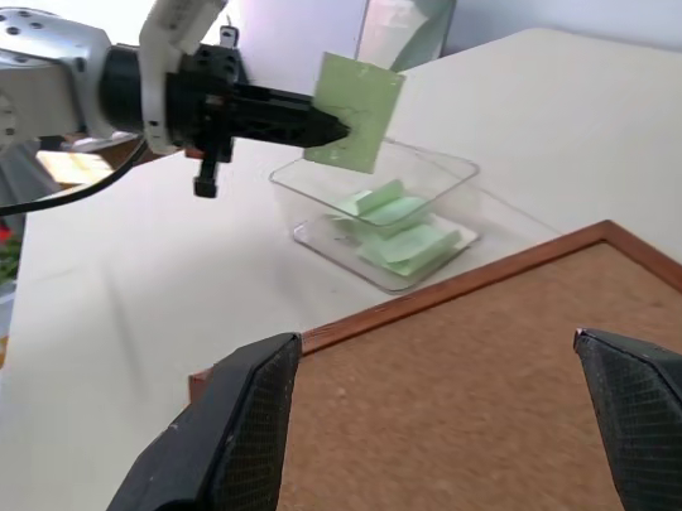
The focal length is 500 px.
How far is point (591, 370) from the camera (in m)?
0.10
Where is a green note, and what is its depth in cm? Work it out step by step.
Position in the image: (358, 91)
Opposite edges: (337, 165), (365, 63)
Span in the image = √((365 − 337)² + (165 − 63)²) = 106 px
True span ≈ 7.2 cm
Distance = focal length × true span ÷ span in the image = 500 × 7.2 ÷ 106 = 34.0 cm
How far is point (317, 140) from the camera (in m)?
0.33
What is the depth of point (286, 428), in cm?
9.1
